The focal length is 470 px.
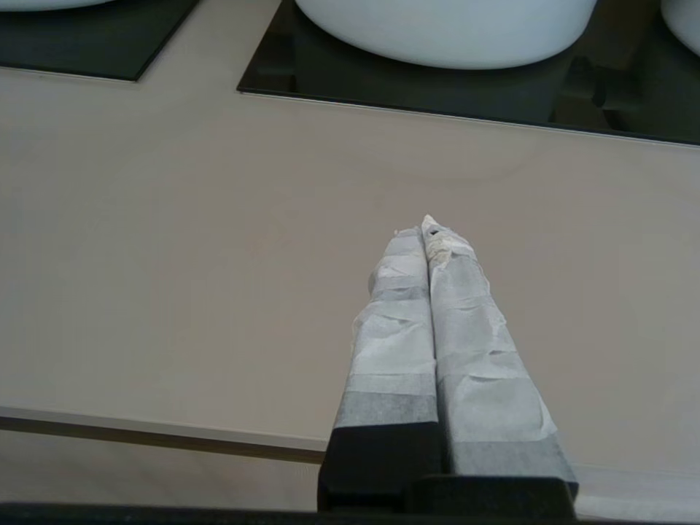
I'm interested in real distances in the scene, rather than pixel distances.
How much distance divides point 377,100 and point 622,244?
0.203 metres

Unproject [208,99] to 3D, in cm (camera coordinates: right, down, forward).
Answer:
(-10.5, -12.2, 36.1)

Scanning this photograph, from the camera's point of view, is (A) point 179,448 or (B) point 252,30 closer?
(A) point 179,448

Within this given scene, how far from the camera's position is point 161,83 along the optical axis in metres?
0.373

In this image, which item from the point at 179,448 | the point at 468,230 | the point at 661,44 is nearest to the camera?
the point at 179,448

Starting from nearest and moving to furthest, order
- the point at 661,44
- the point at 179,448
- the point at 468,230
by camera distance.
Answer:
1. the point at 179,448
2. the point at 468,230
3. the point at 661,44

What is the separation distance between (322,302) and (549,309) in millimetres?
126

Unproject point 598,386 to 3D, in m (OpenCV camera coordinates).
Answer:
(0.125, 0.063, 0.226)

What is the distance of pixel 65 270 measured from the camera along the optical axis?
0.889 ft

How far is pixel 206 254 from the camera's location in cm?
27.7

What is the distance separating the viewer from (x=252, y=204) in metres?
0.300

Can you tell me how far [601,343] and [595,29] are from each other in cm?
33.7

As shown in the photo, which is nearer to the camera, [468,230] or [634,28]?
[468,230]

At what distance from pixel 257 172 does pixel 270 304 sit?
0.103 meters

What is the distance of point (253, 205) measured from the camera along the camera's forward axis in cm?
29.9

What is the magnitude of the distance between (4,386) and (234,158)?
180 mm

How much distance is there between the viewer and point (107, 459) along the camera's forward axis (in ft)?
0.699

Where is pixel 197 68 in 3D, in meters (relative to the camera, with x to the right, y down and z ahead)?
(-0.121, -0.155, 0.384)

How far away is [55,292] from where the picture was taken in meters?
0.263

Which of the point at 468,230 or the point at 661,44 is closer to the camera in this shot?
the point at 468,230

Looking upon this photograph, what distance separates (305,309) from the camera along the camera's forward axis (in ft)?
0.838

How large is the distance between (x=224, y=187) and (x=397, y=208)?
11.2 centimetres

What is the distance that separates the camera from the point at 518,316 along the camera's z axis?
25.1cm
